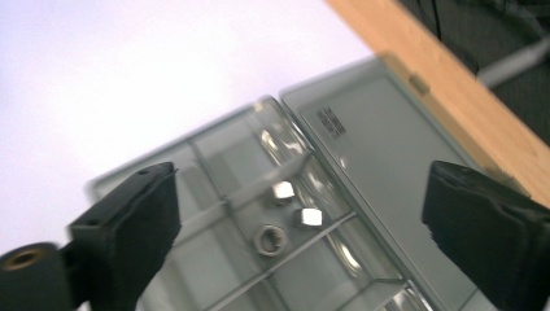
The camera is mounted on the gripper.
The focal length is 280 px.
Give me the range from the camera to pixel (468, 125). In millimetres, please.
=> 268 mm.
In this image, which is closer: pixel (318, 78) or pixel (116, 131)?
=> Pixel (116, 131).
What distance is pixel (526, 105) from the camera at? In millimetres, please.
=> 943 mm.
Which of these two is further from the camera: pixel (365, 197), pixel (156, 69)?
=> Pixel (156, 69).
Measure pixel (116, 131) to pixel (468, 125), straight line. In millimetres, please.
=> 314 mm.
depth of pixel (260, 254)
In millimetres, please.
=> 196 mm.
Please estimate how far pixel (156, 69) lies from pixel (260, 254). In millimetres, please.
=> 179 mm.
